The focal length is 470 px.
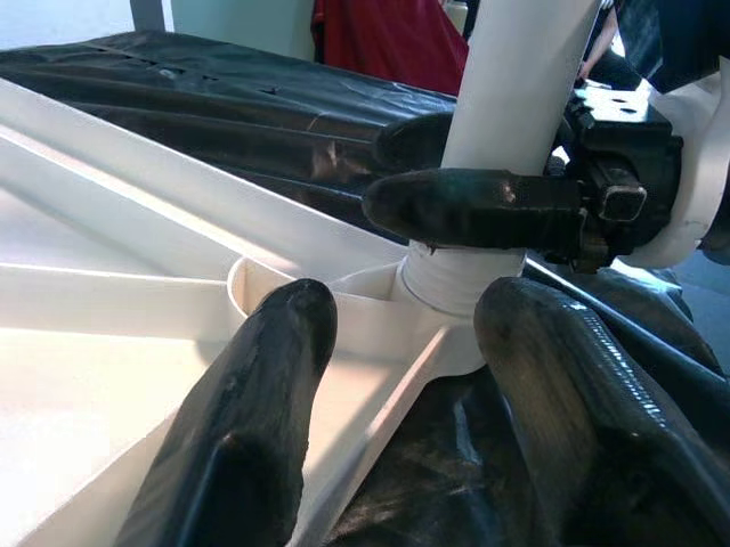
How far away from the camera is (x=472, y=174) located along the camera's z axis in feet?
0.485

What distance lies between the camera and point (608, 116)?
144mm

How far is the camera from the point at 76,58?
48.4 cm

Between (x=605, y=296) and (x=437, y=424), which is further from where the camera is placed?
(x=605, y=296)

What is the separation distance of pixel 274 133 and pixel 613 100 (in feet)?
0.927

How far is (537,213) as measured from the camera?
14.3cm

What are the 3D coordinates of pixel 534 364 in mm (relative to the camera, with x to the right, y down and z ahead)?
(27, 16, 75)

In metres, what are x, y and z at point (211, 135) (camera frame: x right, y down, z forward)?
(-0.131, -0.108, 0.363)

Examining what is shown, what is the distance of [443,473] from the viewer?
15.4 centimetres

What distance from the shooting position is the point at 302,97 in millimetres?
486

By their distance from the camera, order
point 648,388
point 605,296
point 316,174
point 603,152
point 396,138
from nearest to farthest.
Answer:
point 648,388 < point 603,152 < point 396,138 < point 605,296 < point 316,174

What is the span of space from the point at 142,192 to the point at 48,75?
0.847ft

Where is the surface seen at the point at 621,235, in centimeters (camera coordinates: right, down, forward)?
(8.3, -1.1, 15.0)

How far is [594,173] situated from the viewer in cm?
14.3

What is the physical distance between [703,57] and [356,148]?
0.275 meters

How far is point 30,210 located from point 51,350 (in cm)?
12.7

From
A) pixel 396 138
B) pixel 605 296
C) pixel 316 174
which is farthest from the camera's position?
pixel 316 174

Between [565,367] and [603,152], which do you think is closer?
[565,367]

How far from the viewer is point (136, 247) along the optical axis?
225 mm

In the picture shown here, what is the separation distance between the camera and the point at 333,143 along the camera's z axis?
38.1 centimetres

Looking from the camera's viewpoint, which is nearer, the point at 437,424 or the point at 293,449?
the point at 293,449

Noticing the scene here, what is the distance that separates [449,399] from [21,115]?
1.081 ft

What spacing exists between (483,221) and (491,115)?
3.7cm
